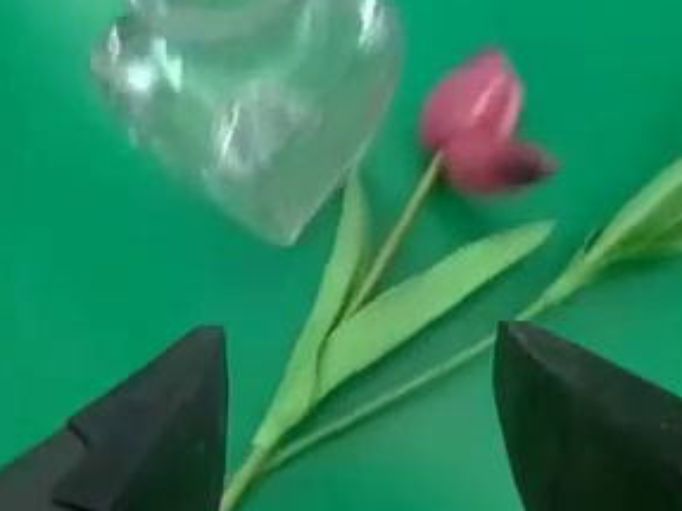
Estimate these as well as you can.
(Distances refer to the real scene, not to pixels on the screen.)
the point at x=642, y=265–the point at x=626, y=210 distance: 21 millimetres
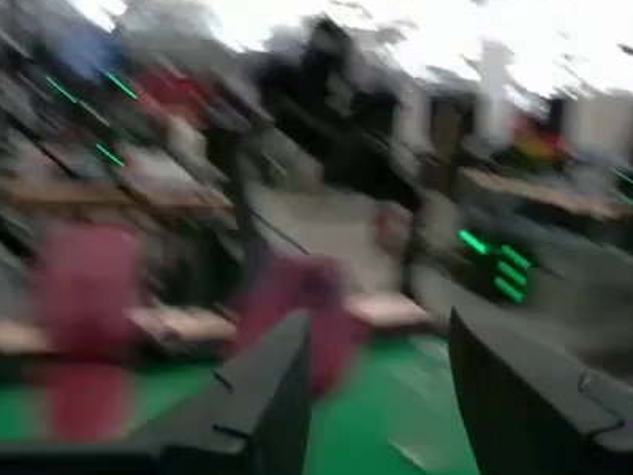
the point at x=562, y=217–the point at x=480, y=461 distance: 3890 millimetres
